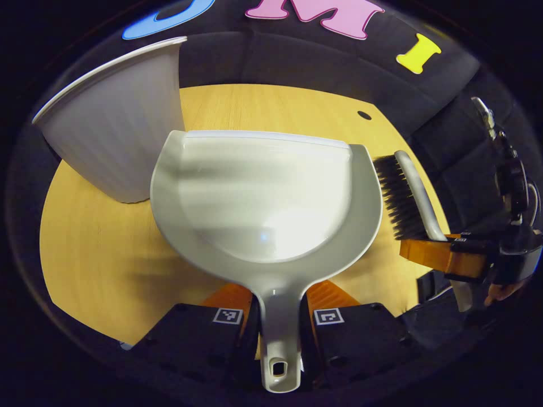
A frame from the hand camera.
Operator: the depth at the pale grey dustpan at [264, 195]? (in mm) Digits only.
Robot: 164
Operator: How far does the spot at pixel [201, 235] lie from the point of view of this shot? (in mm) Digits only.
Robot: 147
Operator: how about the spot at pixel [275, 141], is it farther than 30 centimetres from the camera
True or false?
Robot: false
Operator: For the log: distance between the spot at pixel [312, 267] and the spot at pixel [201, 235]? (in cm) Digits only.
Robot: 9.9
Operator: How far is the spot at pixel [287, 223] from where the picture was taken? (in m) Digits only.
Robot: 0.161
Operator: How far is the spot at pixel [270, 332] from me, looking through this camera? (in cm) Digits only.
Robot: 8.6
